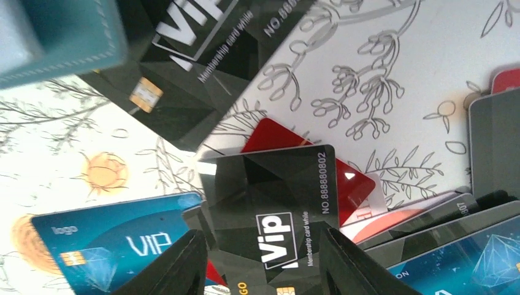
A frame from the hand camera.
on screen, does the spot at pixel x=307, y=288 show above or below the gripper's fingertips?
below
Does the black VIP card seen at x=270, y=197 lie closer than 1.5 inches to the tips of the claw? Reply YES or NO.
YES
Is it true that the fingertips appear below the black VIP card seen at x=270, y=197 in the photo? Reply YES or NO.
YES
